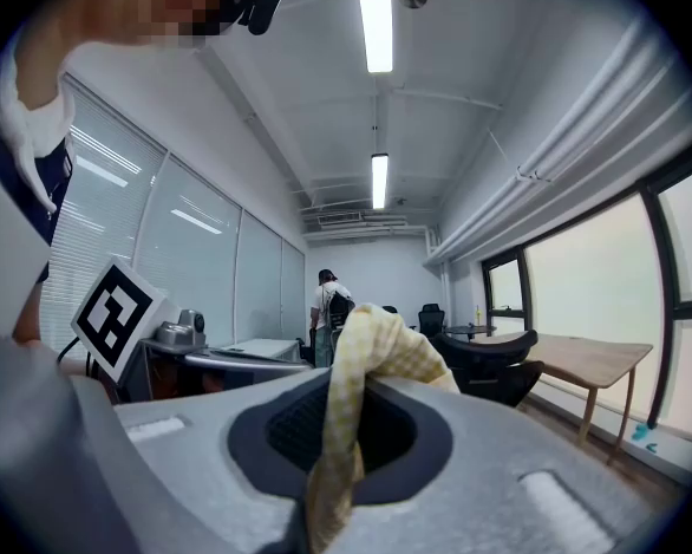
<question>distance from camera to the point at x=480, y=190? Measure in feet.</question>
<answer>7.2 feet</answer>
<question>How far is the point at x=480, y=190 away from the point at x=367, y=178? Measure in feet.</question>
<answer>6.5 feet</answer>
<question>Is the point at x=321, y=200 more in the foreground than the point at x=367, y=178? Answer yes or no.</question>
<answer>No</answer>
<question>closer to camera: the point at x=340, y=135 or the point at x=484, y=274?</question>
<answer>The point at x=340, y=135</answer>
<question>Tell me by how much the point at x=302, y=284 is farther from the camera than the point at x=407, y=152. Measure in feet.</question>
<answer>5.3 feet</answer>
